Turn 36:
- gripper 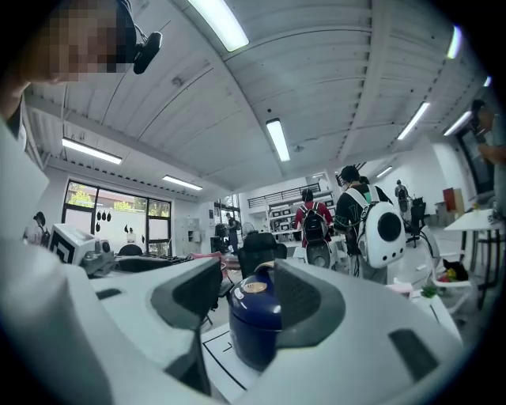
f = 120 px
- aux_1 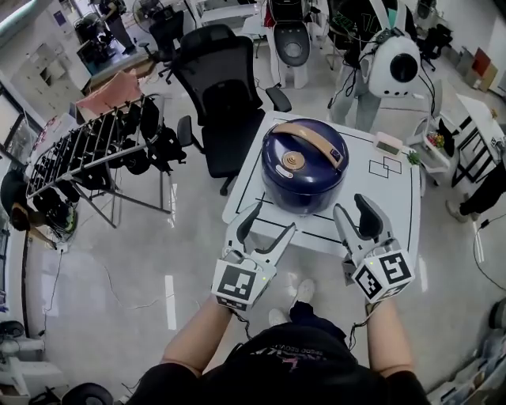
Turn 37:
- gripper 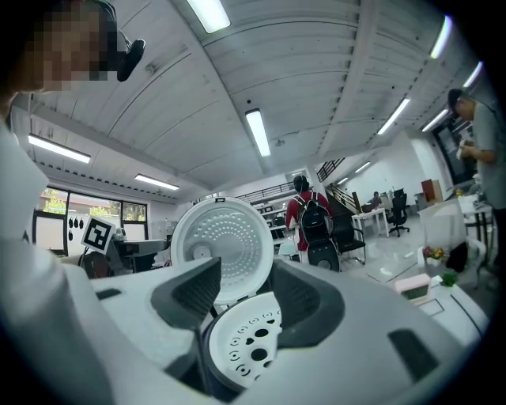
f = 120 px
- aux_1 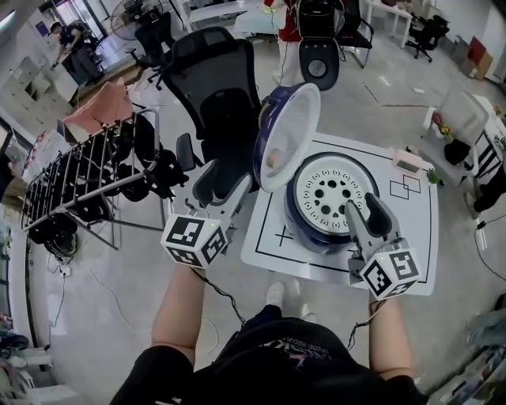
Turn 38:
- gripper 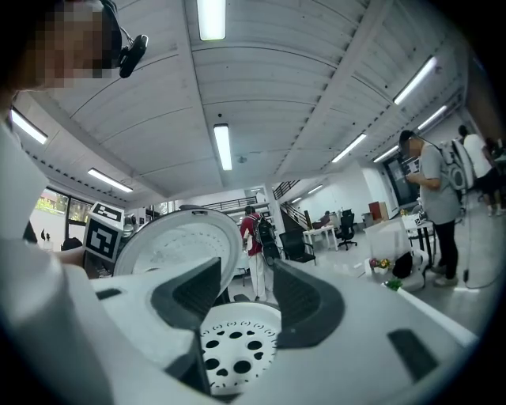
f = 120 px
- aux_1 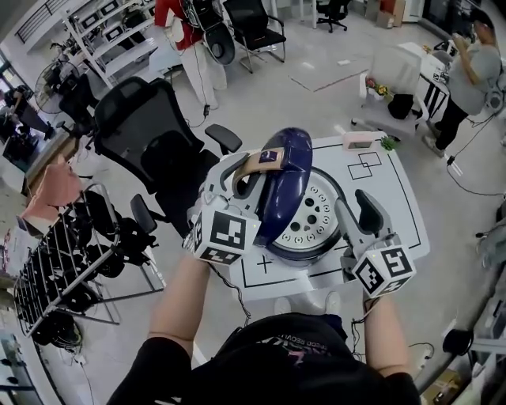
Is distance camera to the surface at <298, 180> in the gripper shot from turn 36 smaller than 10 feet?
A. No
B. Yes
A
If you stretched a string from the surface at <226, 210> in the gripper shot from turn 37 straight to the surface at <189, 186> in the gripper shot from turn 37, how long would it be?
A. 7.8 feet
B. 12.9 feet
B
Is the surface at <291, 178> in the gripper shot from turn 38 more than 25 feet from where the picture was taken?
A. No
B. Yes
A
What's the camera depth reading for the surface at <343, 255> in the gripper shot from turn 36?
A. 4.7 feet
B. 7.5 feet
B
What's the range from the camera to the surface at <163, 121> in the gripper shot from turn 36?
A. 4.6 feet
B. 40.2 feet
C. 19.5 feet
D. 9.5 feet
A
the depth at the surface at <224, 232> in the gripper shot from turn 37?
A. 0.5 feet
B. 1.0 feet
B
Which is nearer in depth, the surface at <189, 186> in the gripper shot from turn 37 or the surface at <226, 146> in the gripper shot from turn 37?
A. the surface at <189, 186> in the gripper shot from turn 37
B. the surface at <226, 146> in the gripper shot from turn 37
B
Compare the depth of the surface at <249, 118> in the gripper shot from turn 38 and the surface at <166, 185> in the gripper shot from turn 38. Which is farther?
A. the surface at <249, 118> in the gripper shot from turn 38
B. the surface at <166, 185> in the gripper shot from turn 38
B
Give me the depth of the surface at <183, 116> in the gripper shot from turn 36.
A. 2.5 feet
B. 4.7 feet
B
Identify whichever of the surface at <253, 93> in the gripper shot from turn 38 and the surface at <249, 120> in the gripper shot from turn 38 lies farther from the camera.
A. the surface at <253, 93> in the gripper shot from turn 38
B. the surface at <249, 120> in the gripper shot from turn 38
B
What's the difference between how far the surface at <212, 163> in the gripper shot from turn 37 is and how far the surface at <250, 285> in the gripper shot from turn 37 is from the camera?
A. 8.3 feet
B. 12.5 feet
A
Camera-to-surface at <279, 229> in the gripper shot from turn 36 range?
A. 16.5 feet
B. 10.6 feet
B
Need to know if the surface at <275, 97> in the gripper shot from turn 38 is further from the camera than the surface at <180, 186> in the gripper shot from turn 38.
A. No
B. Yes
A
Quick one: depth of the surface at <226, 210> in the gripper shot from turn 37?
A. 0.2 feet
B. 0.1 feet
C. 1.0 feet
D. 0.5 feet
C
